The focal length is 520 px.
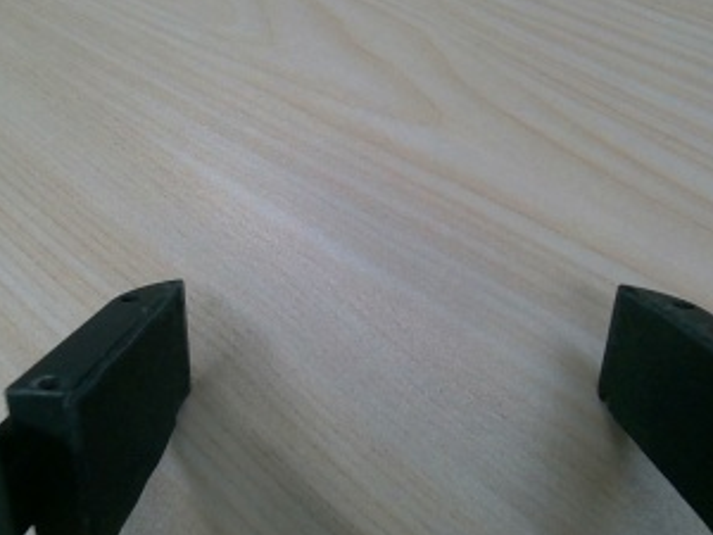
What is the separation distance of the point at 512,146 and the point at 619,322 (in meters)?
0.064

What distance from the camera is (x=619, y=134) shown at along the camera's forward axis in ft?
0.450

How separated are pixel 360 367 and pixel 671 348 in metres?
0.055

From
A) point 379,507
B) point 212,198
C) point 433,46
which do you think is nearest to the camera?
point 379,507

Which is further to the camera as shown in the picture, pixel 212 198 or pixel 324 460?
pixel 212 198

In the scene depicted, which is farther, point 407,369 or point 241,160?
point 241,160

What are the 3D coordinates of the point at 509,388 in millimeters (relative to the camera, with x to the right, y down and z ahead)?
(31, 24, 104)

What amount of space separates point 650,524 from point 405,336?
0.181 ft

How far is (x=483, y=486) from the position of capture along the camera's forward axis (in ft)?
0.312

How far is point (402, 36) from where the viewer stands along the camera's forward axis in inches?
6.09

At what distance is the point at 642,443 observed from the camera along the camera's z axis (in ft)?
0.263

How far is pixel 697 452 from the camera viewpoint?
68 mm

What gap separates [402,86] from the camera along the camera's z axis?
0.144 meters

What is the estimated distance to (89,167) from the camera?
12.9cm

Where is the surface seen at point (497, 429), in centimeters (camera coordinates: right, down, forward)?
(2.7, 3.1, 10.0)

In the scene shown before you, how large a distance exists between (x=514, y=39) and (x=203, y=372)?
0.129m

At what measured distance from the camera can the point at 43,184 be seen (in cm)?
12.6

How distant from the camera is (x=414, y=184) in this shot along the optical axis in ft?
0.420

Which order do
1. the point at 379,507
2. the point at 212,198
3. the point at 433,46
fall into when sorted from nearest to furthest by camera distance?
the point at 379,507 < the point at 212,198 < the point at 433,46

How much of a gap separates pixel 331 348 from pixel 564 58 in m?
0.111

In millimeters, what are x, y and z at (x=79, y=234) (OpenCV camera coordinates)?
(-65, -8, 119)

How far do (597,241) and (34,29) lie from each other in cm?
17.1

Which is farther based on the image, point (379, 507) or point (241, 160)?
point (241, 160)
